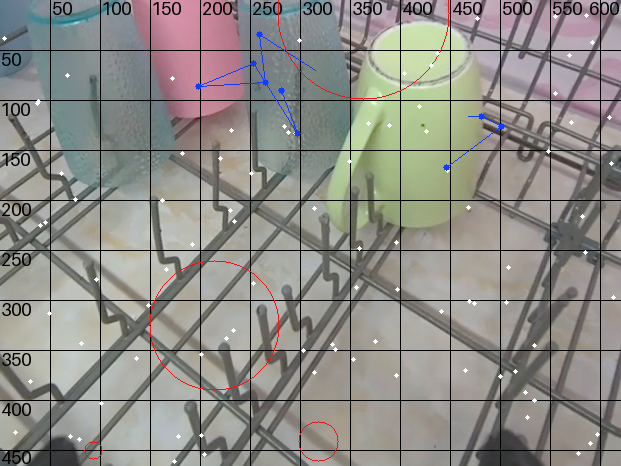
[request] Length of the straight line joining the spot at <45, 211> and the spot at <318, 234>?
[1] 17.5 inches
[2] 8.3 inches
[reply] 2
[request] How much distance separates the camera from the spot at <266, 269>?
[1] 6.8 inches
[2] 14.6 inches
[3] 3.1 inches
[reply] 2
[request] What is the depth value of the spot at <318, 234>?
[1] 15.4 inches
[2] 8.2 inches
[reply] 1
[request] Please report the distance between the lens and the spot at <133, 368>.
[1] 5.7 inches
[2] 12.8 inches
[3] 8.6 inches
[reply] 2
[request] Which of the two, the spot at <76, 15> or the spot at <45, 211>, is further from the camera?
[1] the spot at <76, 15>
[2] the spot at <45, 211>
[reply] 2
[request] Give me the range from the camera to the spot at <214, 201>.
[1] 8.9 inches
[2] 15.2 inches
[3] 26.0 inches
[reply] 2
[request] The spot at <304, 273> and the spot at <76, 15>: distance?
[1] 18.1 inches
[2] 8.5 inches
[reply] 2
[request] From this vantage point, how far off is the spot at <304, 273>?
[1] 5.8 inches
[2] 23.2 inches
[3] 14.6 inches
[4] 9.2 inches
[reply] 3
